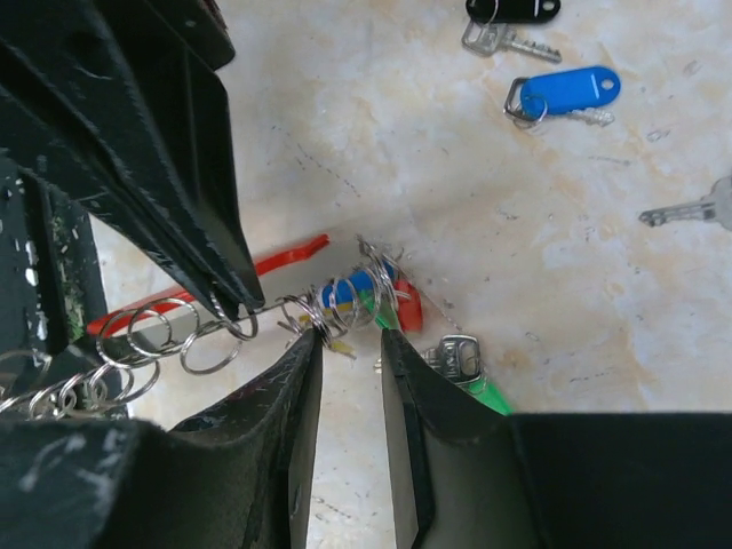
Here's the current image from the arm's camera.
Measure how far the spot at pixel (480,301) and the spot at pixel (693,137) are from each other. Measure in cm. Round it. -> about 13 centimeters
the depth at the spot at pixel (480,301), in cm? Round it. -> about 22 centimeters
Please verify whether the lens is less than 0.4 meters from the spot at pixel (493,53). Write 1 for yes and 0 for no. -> 1
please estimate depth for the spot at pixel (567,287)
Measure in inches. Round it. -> about 8 inches
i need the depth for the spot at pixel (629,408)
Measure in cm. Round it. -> about 20 centimeters
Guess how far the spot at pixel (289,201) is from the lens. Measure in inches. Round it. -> about 10 inches
